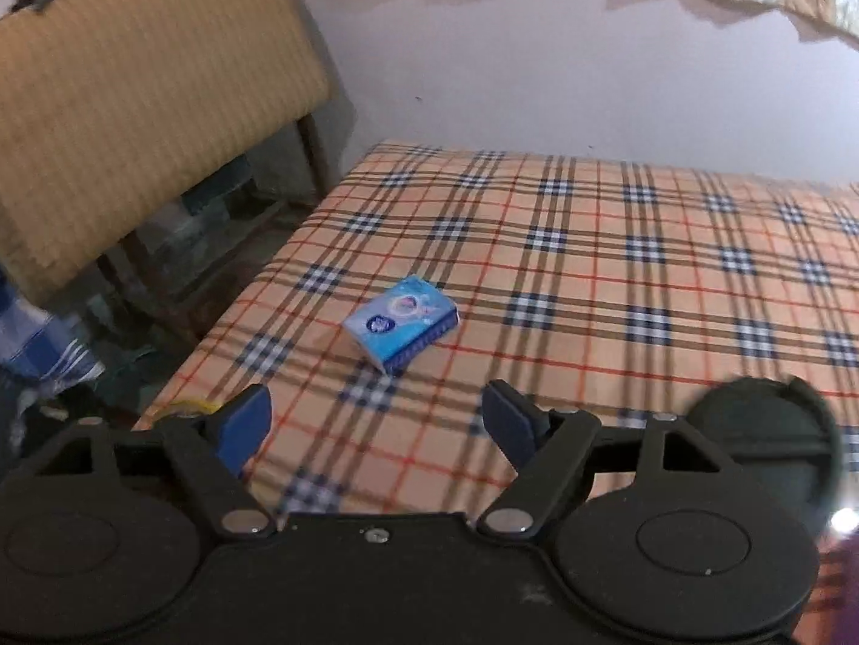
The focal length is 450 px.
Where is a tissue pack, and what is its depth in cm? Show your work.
Location: (402, 321)
Endpoints: (364, 351), (440, 290)
Size in pixels = sqrt((440 - 364)^2 + (351 - 290)^2) = 97 px
Physical size: about 7.3 cm
Distance from the camera = focal length * physical size / size in pixels = 450 * 7.3 / 97 = 33.9 cm
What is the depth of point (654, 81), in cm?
70.6
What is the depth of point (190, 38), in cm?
64.8
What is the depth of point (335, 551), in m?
0.052
